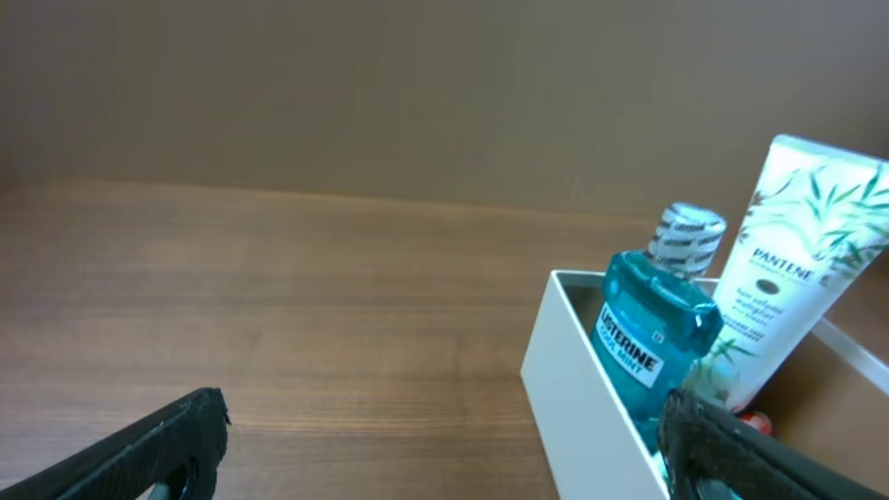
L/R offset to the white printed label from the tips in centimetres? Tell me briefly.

About 12 centimetres right, I think.

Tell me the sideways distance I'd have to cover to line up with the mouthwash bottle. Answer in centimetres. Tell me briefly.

Approximately 12 centimetres right.

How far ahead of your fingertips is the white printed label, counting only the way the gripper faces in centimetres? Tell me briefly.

About 14 centimetres, forward only.

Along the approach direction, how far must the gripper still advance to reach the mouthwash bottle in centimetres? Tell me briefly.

Approximately 14 centimetres.

